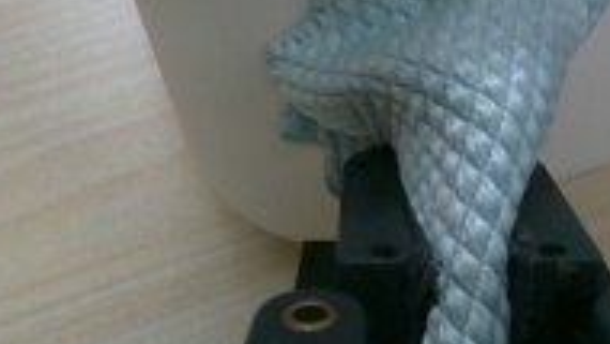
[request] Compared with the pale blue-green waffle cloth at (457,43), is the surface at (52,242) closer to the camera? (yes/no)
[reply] no
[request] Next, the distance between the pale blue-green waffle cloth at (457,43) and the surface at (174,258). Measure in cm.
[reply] ~10 centimeters
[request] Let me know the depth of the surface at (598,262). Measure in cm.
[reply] ~7 centimeters
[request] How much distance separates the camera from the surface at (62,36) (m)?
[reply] ~0.21 meters
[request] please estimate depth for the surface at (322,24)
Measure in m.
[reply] ~0.09 meters
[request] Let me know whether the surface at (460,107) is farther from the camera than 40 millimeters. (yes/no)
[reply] yes
